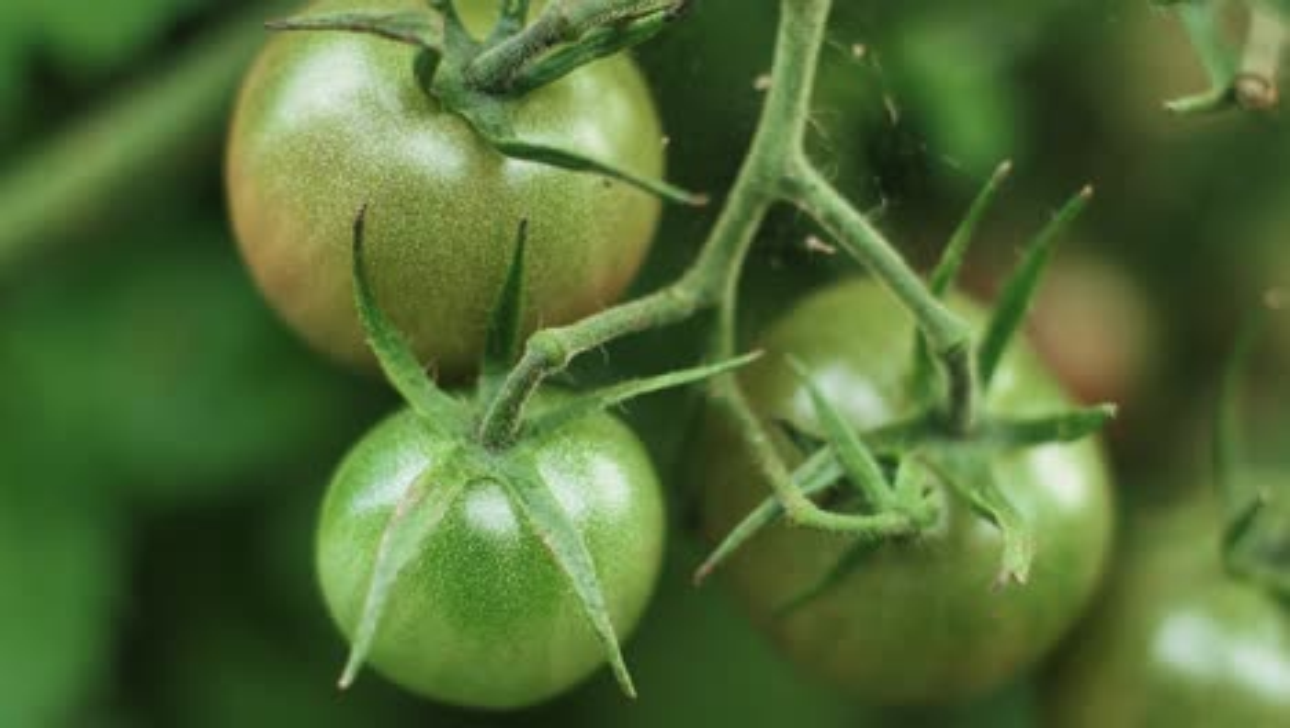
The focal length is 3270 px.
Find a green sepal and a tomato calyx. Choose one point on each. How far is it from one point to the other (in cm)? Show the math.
Green sepal: at (403, 547), depth ≈ 27.6 cm
Tomato calyx: at (483, 456), depth ≈ 28.5 cm
Offset in the image plane ≈ 1.0 cm
Depth offset = 28.5 - 27.6 = 0.9 cm
Straight-line distance = sqrt(offset in the image plane^2 + depth offset^2) = sqrt(1.0^2 + 0.9^2) = 1.3 cm
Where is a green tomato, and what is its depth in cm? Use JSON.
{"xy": [930, 574], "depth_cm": 31.5}
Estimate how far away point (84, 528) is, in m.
0.380
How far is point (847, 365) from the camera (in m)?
0.321
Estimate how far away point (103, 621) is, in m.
0.380
